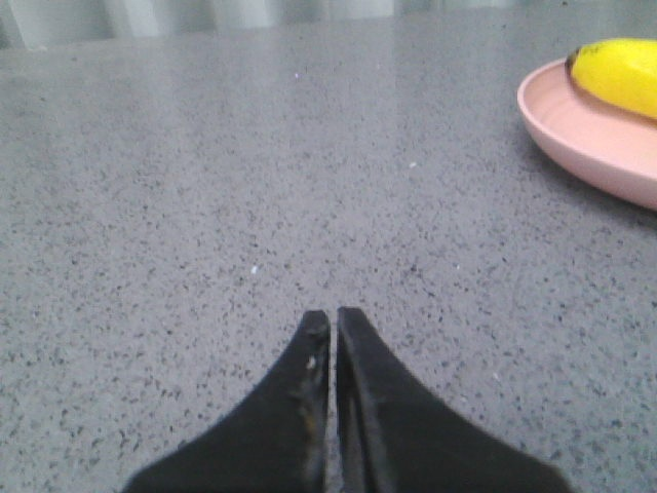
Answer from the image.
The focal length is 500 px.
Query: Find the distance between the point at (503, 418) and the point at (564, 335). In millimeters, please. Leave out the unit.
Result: 44
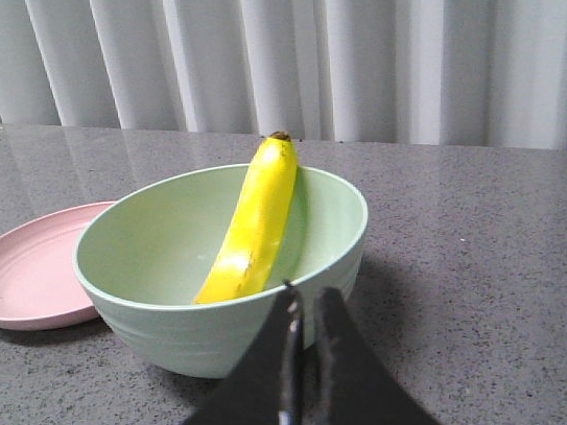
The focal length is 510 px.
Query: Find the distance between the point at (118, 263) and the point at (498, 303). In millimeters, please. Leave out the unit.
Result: 286
